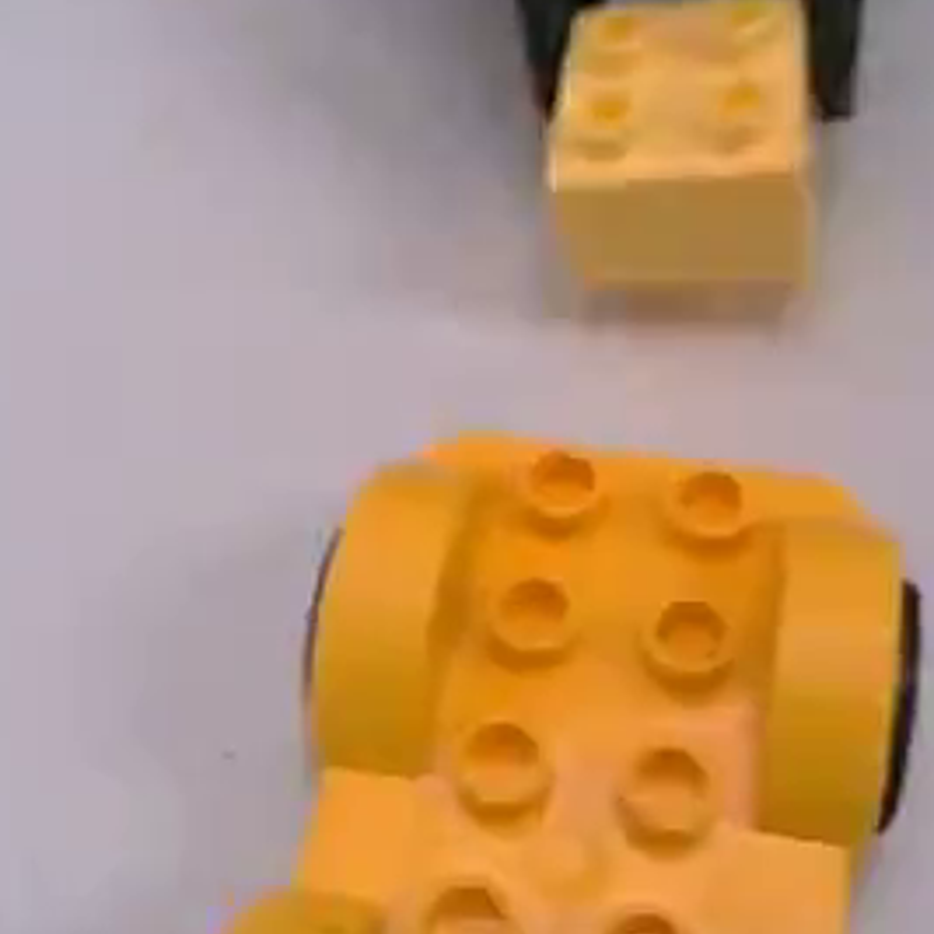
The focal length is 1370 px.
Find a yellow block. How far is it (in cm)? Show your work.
Location: (683, 106)
Opposite edges: (673, 4), (684, 287)
Size in pixels = √((684 − 673)² + (287 − 4)²) = 283 px
Real size ≈ 3.7 cm
Distance from the camera = focal length × real size ÷ size in pixels = 1370 × 3.7 ÷ 283 = 17.9 cm
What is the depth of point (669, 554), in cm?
14.4
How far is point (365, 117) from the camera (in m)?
0.217
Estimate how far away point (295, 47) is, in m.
0.227
